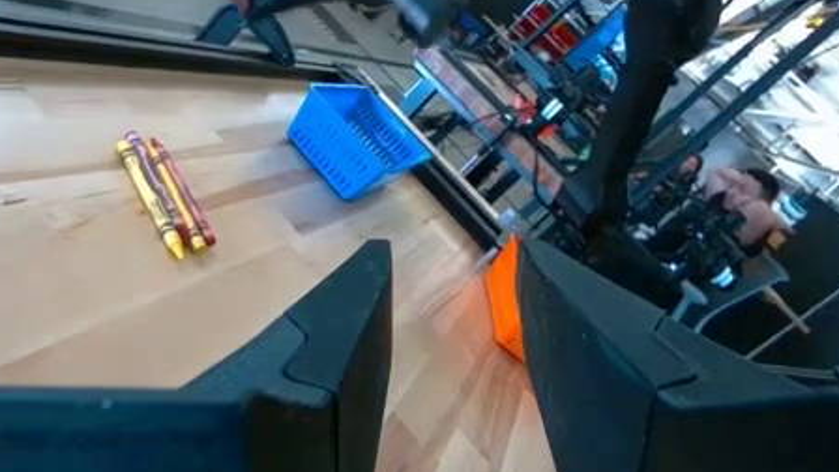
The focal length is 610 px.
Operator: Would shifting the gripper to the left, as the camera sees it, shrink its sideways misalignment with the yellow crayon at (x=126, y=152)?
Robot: yes
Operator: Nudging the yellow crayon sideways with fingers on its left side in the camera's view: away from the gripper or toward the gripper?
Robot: toward the gripper
